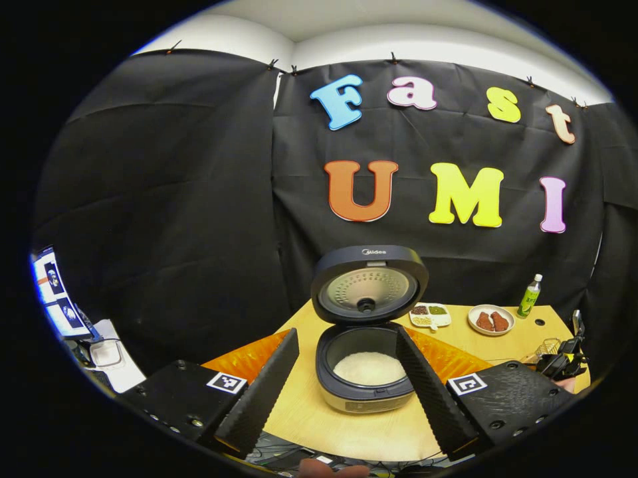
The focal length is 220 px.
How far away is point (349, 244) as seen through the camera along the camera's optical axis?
3.012 ft

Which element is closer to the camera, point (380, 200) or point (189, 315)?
point (189, 315)

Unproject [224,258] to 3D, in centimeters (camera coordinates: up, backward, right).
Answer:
(-8.6, -79.4, -38.5)

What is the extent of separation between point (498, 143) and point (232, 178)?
1124mm

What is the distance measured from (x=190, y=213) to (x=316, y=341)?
638 mm

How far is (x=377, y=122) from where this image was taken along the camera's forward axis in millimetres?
770

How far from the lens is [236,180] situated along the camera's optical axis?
2.614 feet

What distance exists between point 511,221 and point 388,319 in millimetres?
717

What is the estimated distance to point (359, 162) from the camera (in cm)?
84.7

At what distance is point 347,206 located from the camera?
0.904 m

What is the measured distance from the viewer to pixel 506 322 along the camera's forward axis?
441 millimetres

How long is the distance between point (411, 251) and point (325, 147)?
29.94 inches

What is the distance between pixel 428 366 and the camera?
0.078 meters

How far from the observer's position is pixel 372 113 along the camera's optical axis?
0.767m

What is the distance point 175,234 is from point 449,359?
802 mm

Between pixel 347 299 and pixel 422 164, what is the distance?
27.25 inches

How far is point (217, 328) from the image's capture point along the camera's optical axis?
0.757 meters

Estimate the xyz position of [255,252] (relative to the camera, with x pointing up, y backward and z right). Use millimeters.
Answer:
(-67, -913, -284)

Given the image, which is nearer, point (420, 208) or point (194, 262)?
point (194, 262)

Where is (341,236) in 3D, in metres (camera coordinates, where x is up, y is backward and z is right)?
(0.012, -0.932, 0.098)
